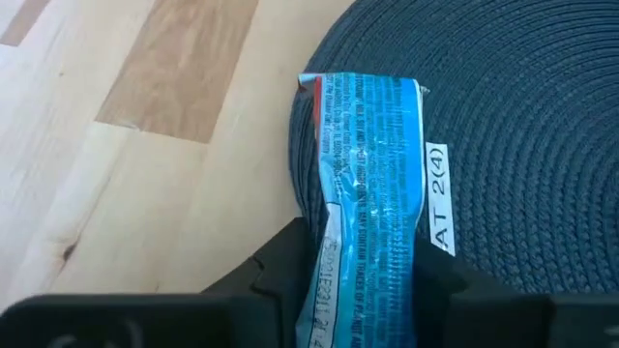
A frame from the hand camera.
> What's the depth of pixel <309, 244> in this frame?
Approximately 9.6 centimetres
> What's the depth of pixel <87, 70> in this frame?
Approximately 12.6 centimetres
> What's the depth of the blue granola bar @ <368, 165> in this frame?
Approximately 8.4 centimetres
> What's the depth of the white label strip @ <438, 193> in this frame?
Approximately 11.7 centimetres
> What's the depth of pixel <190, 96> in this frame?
Approximately 12.5 centimetres
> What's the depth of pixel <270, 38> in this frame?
Approximately 13.9 centimetres
